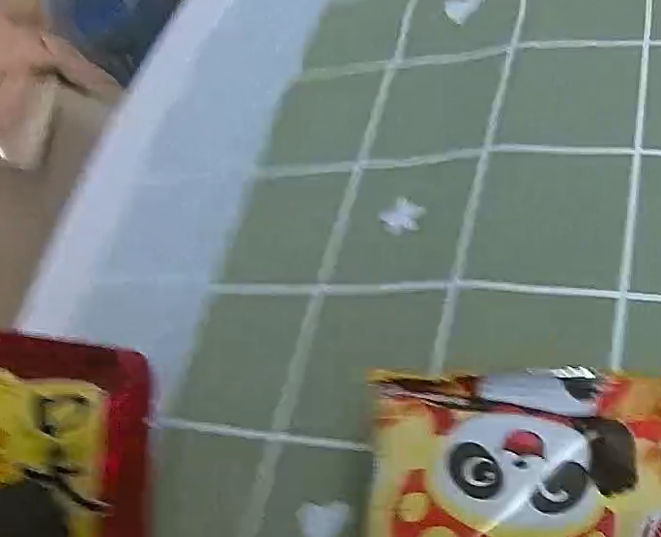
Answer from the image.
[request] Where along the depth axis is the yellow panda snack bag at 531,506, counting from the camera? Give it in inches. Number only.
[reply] 4.7
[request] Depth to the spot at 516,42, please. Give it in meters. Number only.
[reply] 0.250
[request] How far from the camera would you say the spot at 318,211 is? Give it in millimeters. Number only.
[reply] 251
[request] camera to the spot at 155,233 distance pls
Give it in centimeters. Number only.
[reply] 28.9
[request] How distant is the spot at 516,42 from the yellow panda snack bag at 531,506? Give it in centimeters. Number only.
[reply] 18.4
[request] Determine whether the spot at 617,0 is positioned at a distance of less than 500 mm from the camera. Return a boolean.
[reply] true
